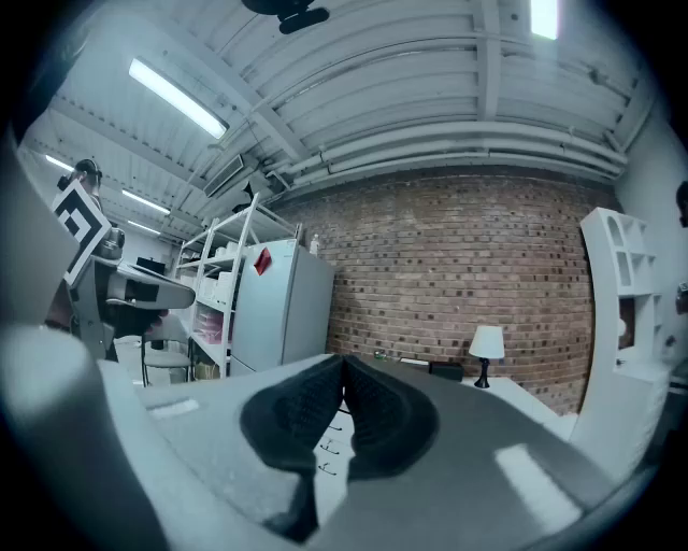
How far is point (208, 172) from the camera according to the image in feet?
6.152

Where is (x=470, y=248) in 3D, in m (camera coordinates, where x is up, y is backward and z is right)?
(0.212, -1.056, 0.953)

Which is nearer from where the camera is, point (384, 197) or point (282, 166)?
point (384, 197)

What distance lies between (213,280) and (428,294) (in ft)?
6.414

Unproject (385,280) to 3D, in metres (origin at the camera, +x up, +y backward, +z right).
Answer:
(-0.038, -1.287, 0.319)

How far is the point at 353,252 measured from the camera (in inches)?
58.01

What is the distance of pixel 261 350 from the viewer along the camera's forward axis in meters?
0.865

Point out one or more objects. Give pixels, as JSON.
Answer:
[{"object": "drawer handles", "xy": [329, 447]}]

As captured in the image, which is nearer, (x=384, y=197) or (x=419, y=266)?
(x=419, y=266)

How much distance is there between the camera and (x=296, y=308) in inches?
38.14

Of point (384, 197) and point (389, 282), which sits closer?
point (389, 282)

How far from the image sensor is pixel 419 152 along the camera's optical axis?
3.830 ft

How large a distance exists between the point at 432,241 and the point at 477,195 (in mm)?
630

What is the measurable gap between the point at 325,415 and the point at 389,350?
1209 millimetres

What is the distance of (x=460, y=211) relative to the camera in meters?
1.138

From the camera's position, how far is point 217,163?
1725 millimetres

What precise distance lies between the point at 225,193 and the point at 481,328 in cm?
341.9

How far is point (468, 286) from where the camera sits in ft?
3.314
